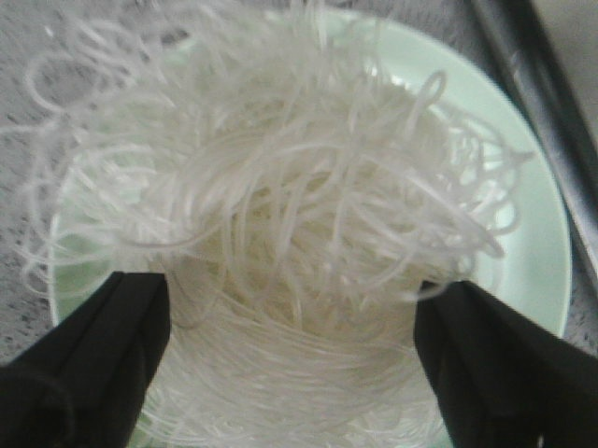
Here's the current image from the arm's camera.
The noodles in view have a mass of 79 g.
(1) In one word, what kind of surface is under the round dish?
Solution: Countertop
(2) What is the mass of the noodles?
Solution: 79 g
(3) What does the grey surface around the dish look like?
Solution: It is covered in small dark and light speckles.
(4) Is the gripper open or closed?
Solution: It is open
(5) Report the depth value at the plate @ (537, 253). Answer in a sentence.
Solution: In camera coordinates, the plate @ (537, 253) has a depth of 17.3 centimetres.
